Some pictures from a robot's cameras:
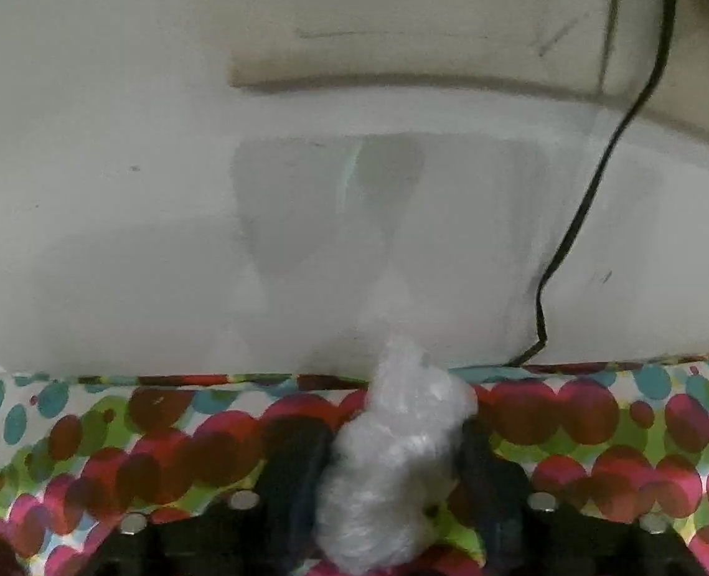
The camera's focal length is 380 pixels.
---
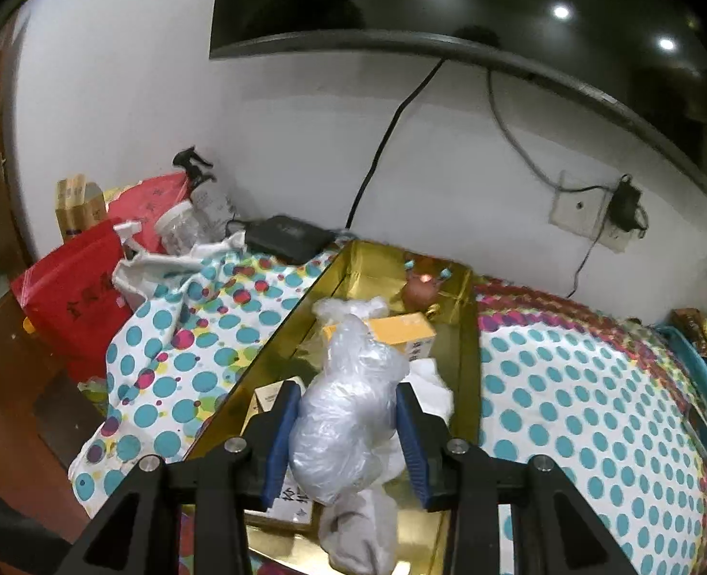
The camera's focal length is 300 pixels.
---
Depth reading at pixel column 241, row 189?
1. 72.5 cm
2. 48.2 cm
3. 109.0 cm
2
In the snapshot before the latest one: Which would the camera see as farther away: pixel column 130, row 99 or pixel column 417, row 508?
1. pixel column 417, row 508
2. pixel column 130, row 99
1
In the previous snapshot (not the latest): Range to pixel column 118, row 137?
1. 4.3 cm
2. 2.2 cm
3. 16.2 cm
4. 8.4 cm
4
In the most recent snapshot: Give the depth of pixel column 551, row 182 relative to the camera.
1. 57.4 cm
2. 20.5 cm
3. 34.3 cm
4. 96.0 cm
3
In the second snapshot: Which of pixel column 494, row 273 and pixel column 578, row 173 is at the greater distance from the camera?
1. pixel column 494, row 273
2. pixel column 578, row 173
1
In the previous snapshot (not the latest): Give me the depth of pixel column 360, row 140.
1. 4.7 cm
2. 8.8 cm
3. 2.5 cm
2
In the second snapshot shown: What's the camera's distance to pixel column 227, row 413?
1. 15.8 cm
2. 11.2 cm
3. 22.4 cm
1
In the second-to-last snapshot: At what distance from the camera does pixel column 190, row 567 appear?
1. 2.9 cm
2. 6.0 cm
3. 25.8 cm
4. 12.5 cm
2
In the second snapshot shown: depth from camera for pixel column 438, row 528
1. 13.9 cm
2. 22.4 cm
1
